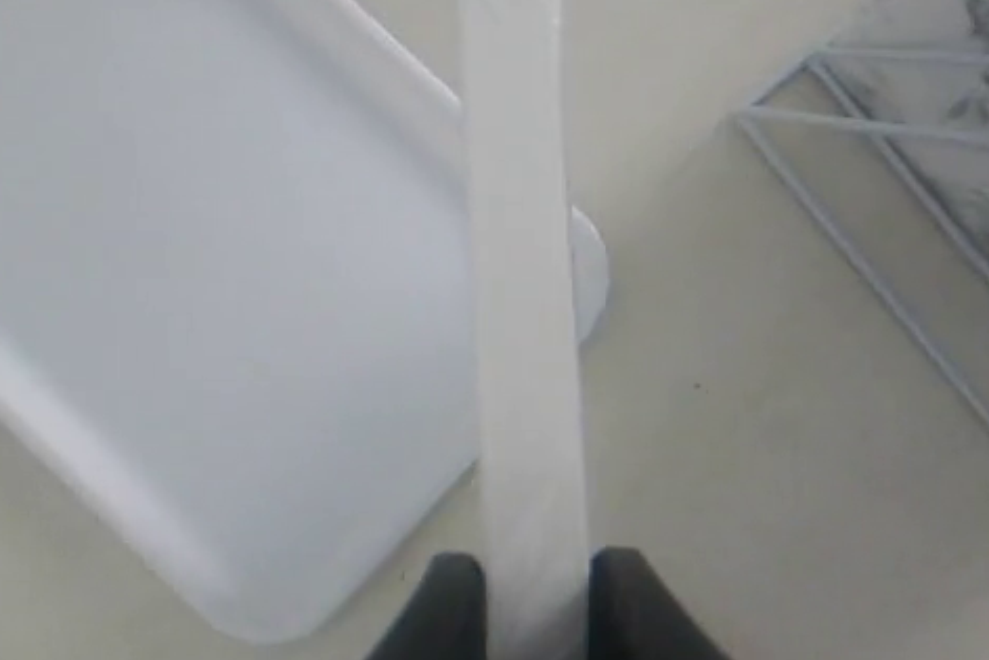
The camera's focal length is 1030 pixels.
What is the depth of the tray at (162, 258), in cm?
38.4
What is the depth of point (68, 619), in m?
0.385
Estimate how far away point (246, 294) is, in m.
0.387
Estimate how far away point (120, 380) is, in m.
0.387
